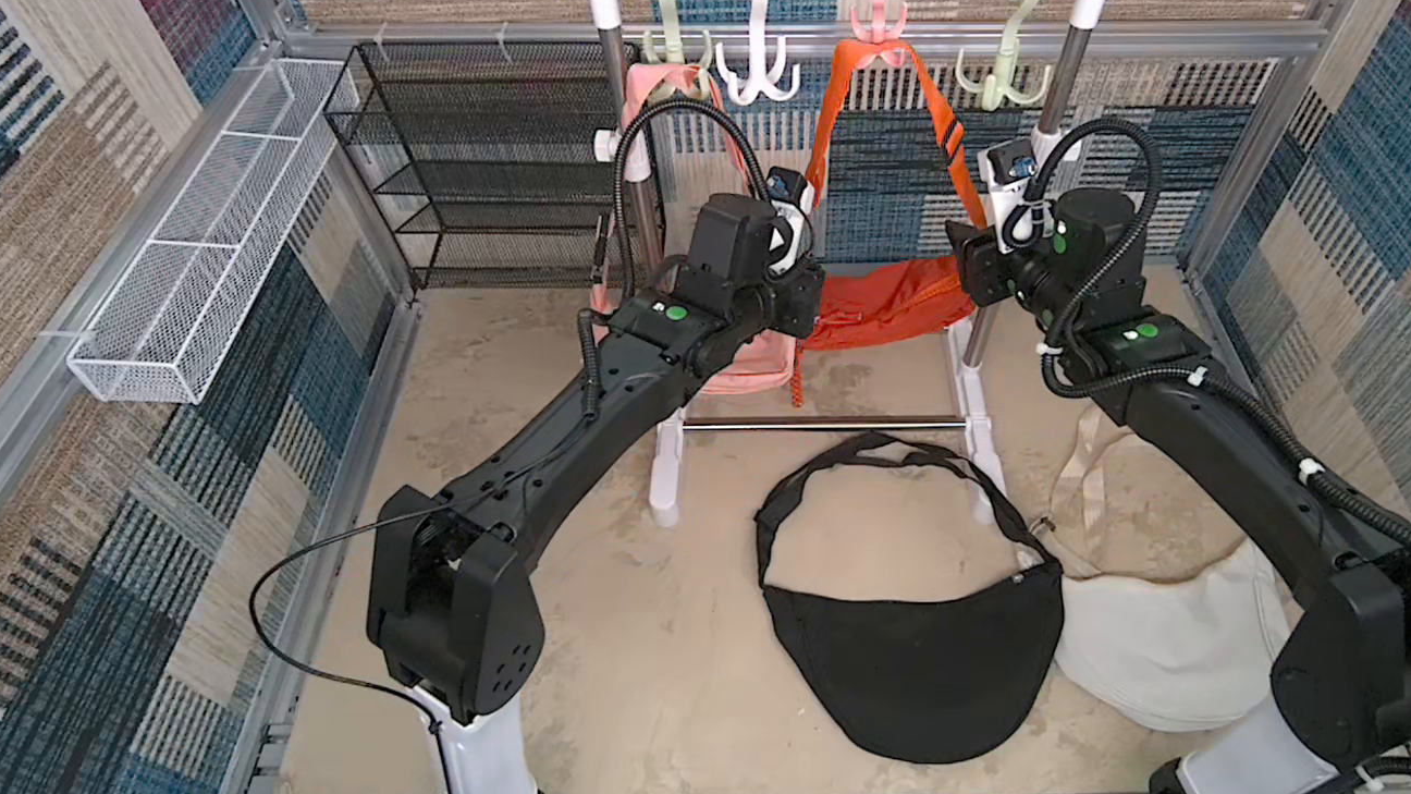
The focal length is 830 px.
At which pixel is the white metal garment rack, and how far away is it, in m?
(670, 428), 1.009 m
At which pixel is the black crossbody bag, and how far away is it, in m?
(929, 679), 0.829 m
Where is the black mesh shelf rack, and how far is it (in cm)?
(504, 143), 109.3 cm
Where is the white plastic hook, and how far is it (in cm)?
(744, 92), 72.9 cm
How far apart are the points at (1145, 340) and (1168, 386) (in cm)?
5.1
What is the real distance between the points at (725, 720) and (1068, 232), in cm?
58.2
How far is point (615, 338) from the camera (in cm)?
59.9
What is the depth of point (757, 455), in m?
1.02
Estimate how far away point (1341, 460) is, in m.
0.96
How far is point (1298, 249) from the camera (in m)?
1.03
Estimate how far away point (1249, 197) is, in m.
1.13
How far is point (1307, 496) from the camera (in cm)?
49.0
